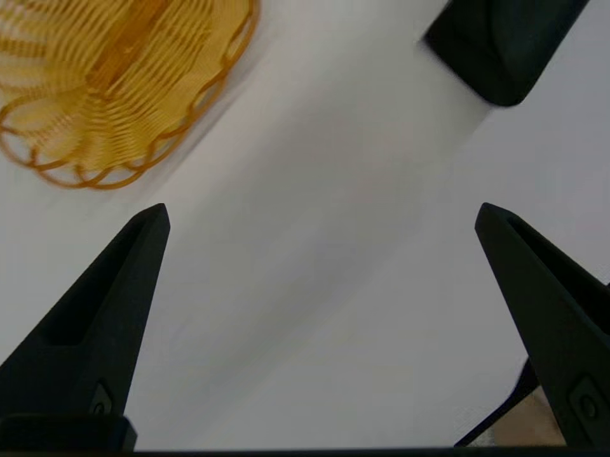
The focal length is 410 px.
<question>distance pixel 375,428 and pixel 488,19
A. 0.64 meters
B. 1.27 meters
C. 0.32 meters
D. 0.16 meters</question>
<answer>C</answer>
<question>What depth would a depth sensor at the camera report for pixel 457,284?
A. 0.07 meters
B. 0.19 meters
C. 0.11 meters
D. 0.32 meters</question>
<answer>D</answer>
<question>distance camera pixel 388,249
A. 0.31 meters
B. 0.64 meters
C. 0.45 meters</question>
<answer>A</answer>
